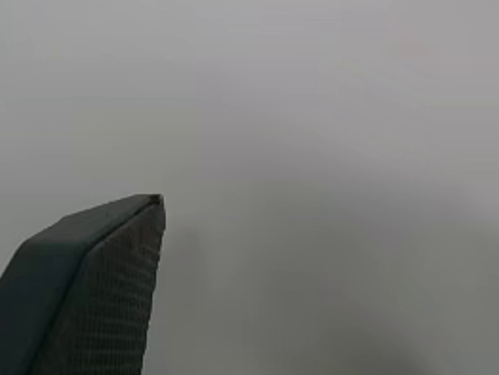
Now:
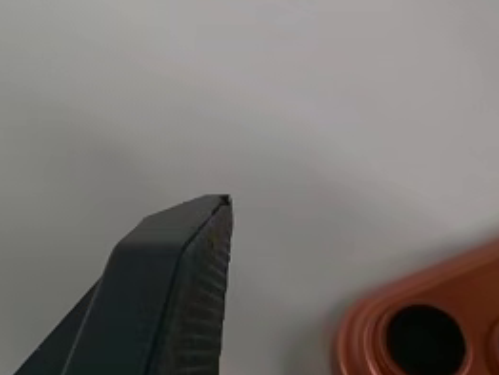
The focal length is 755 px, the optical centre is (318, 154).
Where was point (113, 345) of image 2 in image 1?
on the gripper
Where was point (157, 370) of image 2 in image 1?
on the gripper
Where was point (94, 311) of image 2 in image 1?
on the gripper
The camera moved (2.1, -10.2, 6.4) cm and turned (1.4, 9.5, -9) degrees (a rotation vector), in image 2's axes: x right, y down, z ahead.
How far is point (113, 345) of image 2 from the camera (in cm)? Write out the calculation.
In image 1: it moves with the camera, so can't triangulate
Depth: about 6.6 cm
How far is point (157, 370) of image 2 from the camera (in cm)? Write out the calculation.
In image 1: it moves with the camera, so can't triangulate
Depth: about 6.4 cm
